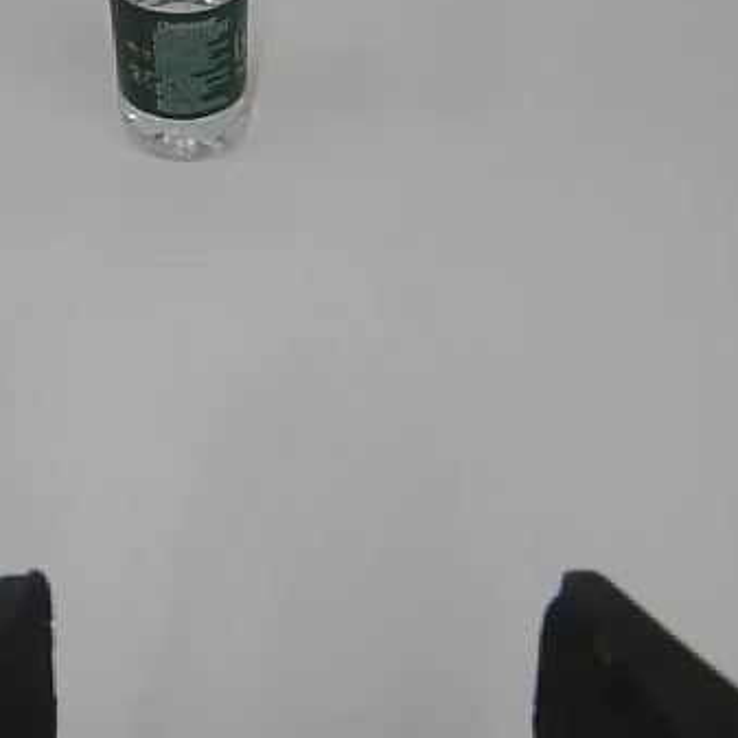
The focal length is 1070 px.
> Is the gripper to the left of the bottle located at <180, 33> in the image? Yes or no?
no
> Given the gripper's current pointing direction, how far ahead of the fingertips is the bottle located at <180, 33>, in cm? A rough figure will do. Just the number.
36
